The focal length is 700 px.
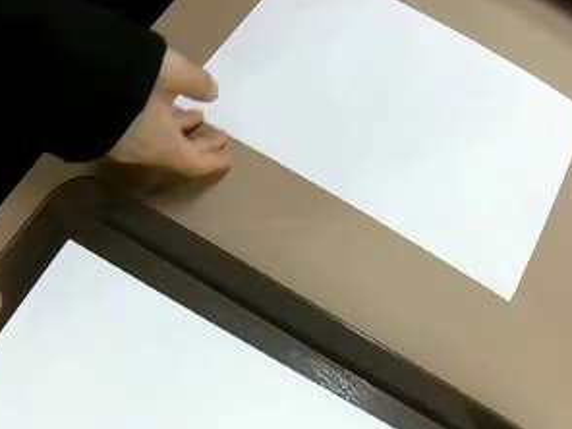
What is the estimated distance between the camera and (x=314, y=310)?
464mm

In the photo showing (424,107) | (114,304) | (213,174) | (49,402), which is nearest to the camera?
(49,402)

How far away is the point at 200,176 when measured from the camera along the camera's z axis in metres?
0.511

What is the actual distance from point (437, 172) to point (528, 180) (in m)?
0.079

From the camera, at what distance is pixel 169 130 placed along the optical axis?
0.439 metres

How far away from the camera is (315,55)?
1.882 ft

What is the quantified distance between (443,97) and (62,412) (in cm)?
38.5

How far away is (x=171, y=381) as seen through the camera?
0.437 m

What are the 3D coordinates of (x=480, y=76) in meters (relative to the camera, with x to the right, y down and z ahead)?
(0.170, -0.120, 0.587)

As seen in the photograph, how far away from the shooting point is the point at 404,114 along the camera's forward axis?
55.7cm

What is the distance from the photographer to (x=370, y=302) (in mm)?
482

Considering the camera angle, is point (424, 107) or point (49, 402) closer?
point (49, 402)

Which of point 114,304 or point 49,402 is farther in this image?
point 114,304

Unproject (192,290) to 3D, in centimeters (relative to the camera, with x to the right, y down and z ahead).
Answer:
(-6.3, 5.1, 46.5)

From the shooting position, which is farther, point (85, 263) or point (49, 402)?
point (85, 263)

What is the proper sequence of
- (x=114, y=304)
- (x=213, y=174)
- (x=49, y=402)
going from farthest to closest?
(x=213, y=174)
(x=114, y=304)
(x=49, y=402)

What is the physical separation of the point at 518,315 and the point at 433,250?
80mm

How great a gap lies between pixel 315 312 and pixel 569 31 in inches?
15.38

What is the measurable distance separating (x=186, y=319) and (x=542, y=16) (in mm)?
447

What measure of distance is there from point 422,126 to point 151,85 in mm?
241

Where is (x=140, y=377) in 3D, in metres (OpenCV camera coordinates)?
(-0.093, 0.105, 0.435)

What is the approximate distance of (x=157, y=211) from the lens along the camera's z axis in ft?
1.545

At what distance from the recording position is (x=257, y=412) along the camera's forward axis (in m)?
0.435
